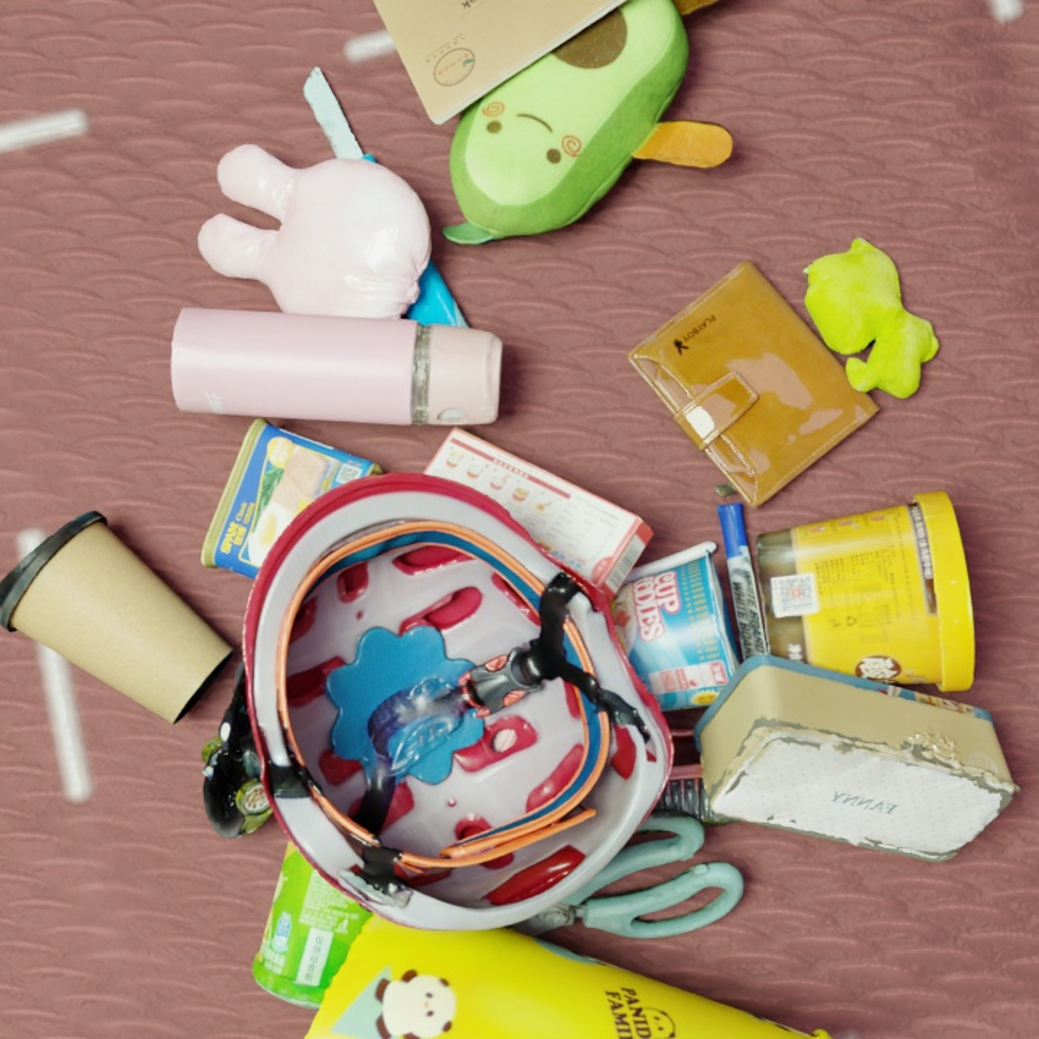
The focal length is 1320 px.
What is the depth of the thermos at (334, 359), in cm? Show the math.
Opposite edges: (169, 357), (501, 376)
Physical size across the view ≈ 20.9 cm
Size in the image = √((501 − 169)² + (376 − 357)²) = 333 px
Distance from the camera = focal length × physical size / size in the image = 1320 × 20.9 / 333 = 82.8 cm
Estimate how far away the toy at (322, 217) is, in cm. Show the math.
Opposite edges: (197, 234), (431, 233)
Physical size across the view ≈ 15.2 cm
Size in the image = √((431 − 197)² + (234 − 233)²) = 234 px
Distance from the camera = focal length × physical size / size in the image = 1320 × 15.2 / 234 = 85.7 cm
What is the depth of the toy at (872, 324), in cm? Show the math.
Opposite edges: (828, 254), (914, 394)
Physical size across the view ≈ 10.4 cm
Size in the image = √((914 − 828)² + (394 − 254)²) = 164 px
Distance from the camera = focal length × physical size / size in the image = 1320 × 10.4 / 164 = 83.7 cm
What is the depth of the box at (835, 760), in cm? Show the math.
Opposite edges: (694, 731), (1016, 793)
Physical size across the view ≈ 18.9 cm
Size in the image = √((1016 − 694)² + (793 − 731)²) = 328 px
Distance from the camera = focal length × physical size / size in the image = 1320 × 18.9 / 328 = 76.1 cm
